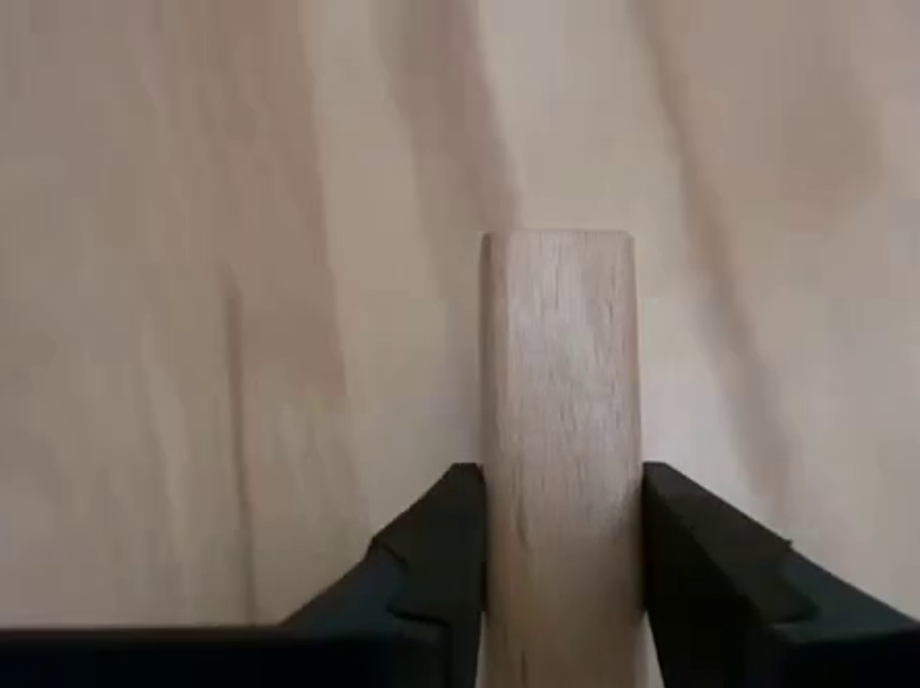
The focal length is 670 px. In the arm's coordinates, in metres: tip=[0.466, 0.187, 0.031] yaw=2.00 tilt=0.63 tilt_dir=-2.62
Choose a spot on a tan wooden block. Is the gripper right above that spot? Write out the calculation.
Tan wooden block: at (559, 476)
Going straight down, the gripper lands at: (560, 488)
Error right in the picture ≈ -0.001 m
Error up in the picture ≈ 0.000 m
Picture right, in the arm's axes = (cos(yaw), sin(yaw)) = (cos(2.00), sin(2.00)) = (-0.416, 0.909)
Picture up, in the arm's axes = (-sin(yaw), cos(yaw)) = (-0.909, -0.416)
Move = error right × picture right + error up × picture up = -0.001 × (-0.416, 0.909) + 0.000 × (-0.909, -0.416) = (0.000, -0.001) m
New position = tip + move = (0.466, 0.187) + (0.000, -0.001) = (0.466, 0.186) m
Distance to move = √(0.000² + (-0.001)²) = 0.001 m
Lined up (within 0.02 m)? 0.001 < 0.02, so yes
